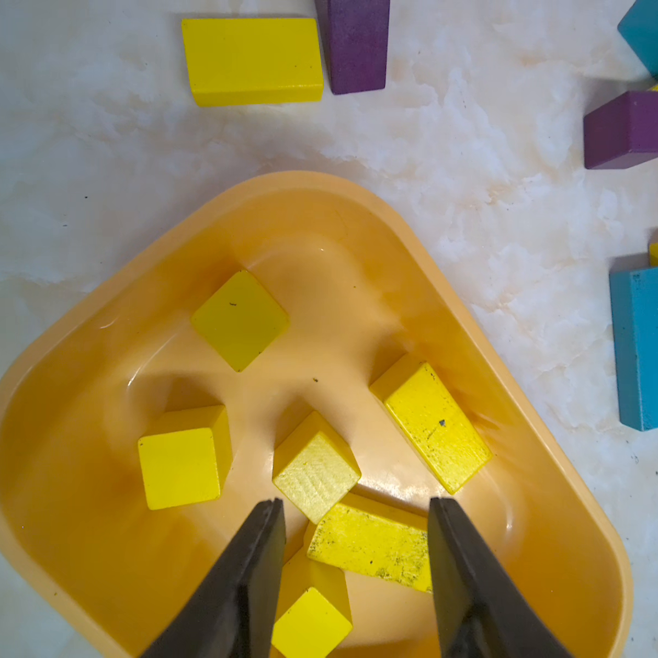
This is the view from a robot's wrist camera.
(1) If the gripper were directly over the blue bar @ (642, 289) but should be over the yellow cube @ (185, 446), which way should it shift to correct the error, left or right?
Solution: left
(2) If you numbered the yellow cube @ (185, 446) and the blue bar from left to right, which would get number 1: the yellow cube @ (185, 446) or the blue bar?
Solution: the yellow cube
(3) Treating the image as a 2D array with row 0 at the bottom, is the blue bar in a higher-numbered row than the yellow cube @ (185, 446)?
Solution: yes
